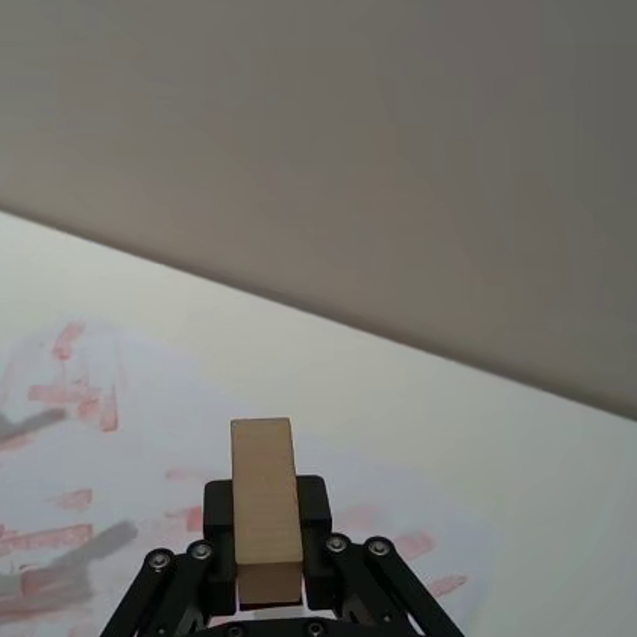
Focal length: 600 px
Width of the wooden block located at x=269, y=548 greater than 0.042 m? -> no
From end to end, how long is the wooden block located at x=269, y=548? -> It's about 0.051 m long.
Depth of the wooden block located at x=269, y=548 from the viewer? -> That's 0.157 m.
